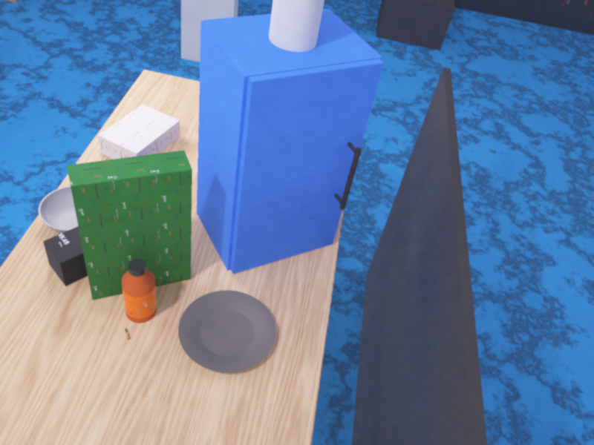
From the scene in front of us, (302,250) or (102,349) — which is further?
(302,250)

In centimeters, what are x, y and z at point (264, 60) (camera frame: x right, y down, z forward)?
(-5.1, -25.4, 85.9)

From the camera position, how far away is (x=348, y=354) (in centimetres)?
186.2

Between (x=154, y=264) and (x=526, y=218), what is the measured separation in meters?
1.982

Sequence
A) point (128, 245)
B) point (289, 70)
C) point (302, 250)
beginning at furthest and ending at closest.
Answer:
point (302, 250) > point (128, 245) > point (289, 70)

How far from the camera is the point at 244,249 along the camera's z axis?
1086 millimetres

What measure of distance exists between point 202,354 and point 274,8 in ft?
1.965

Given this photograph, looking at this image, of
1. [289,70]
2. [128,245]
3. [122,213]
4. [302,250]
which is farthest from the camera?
[302,250]

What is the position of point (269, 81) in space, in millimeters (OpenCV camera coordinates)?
(-41, -212, 827)

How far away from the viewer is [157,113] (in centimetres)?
139.1

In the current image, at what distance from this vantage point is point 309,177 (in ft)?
3.368

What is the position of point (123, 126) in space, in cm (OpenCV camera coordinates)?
(-42.1, -23.3, 133.3)

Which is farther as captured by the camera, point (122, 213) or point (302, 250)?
point (302, 250)

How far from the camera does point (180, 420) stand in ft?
2.950

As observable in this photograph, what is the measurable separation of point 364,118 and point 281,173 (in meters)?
0.179

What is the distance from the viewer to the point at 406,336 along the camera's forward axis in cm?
124.3

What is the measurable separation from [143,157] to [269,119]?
0.717 ft

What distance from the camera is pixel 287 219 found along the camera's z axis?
3.556 feet

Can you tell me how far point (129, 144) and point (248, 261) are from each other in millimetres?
430

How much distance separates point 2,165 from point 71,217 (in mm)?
1328

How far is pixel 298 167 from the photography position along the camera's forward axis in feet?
3.260

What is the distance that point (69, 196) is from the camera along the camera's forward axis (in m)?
1.190

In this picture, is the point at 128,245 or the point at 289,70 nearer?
the point at 289,70
